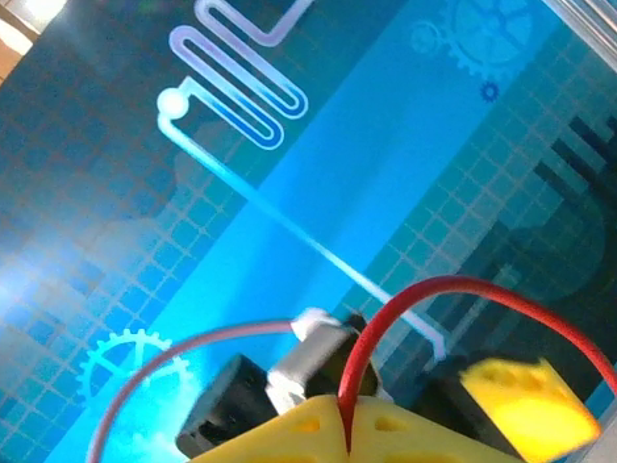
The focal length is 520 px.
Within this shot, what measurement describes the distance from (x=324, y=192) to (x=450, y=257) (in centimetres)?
20.7

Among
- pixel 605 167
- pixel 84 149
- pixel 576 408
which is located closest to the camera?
pixel 576 408

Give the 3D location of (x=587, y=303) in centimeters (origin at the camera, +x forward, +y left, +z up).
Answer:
(76.2, -42.9, -11.0)

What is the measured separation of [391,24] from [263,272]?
0.388 meters

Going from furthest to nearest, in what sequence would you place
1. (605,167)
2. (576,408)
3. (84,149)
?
(605,167), (84,149), (576,408)

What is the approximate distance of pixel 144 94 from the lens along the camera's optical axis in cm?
69.2

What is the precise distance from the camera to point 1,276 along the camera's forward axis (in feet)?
2.309

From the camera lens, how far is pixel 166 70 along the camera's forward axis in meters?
0.691

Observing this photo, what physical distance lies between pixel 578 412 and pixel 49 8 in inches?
104.63

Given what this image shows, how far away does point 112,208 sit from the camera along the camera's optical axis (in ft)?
2.311

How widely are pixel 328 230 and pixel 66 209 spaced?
350mm

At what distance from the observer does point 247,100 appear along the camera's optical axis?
0.703 meters

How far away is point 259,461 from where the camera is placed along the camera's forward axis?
0.235 ft

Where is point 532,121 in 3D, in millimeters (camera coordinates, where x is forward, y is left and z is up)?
(731, -326, 161)

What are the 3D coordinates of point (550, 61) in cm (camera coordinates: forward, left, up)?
(72.5, -35.2, 24.8)

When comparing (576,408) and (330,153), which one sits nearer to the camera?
(576,408)

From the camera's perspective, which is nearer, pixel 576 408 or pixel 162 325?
pixel 576 408

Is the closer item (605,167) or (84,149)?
(84,149)

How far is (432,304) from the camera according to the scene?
2.441 feet

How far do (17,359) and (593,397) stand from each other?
33.05 inches

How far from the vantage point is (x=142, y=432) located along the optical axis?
73.7 cm

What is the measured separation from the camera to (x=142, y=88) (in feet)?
2.269

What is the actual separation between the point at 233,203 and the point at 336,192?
0.466ft
